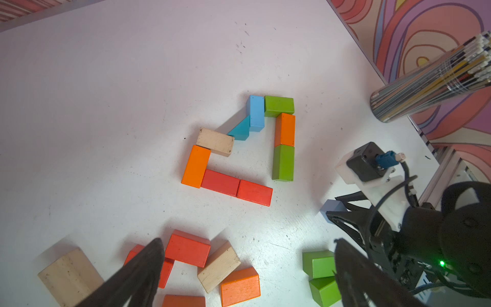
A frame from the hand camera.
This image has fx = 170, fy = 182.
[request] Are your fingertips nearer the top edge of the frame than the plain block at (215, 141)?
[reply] No
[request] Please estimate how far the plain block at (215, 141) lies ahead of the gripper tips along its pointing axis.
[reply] 7.8 inches
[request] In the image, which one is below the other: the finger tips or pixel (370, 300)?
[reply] Pixel (370, 300)
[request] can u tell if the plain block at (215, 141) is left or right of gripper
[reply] Left
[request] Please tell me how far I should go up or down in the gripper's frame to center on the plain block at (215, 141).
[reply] 1.1 inches down
